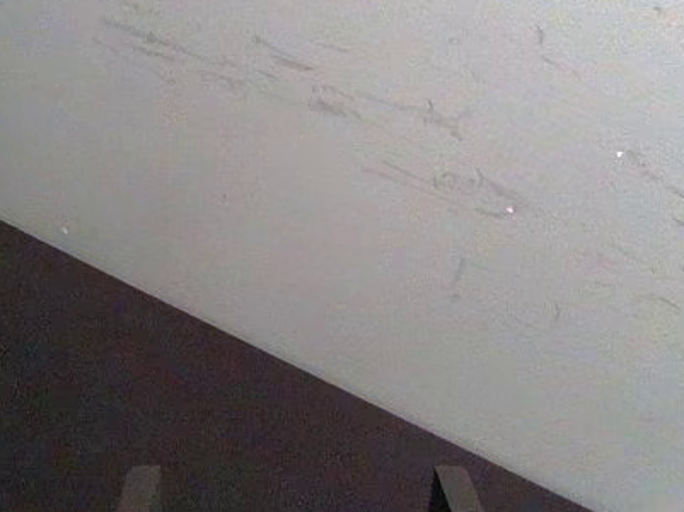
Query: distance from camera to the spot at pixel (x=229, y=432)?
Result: I'd estimate 36.9 centimetres.
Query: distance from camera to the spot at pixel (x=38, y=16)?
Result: I'd estimate 41.4 centimetres.
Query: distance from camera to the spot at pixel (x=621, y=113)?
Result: I'd estimate 37.4 centimetres.
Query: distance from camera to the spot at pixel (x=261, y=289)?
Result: I'd estimate 44.9 centimetres.
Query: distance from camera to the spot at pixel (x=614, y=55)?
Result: I'd estimate 36.5 centimetres.
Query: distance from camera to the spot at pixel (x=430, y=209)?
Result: I'd estimate 41.0 centimetres.
